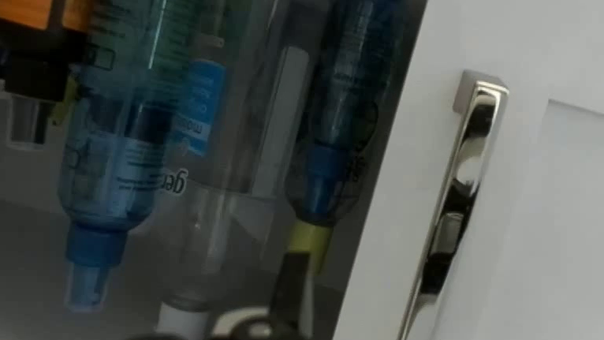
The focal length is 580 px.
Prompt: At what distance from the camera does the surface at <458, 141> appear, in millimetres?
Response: 198

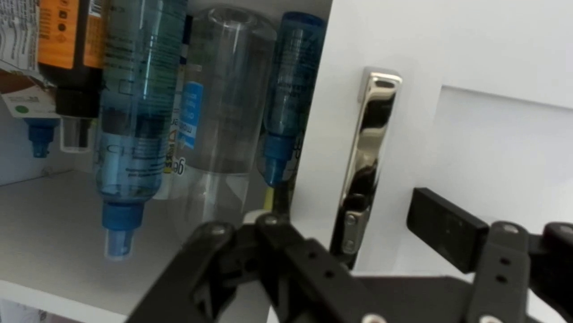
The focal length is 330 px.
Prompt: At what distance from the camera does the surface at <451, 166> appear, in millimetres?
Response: 154

